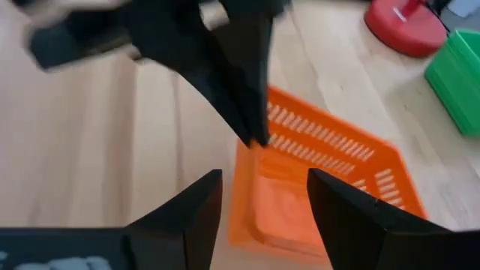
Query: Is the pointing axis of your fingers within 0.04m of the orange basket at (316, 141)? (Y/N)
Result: N.
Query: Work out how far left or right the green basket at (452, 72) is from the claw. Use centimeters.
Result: Right 29.0cm.
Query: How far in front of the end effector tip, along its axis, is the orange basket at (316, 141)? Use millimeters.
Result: 103mm.
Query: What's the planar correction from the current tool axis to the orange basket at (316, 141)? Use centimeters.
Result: Right 5.5cm; down 2.3cm.
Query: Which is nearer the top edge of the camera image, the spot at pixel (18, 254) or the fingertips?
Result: The fingertips.
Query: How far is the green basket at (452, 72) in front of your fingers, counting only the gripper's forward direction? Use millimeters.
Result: 258mm.
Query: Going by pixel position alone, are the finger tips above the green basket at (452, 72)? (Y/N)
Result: N.
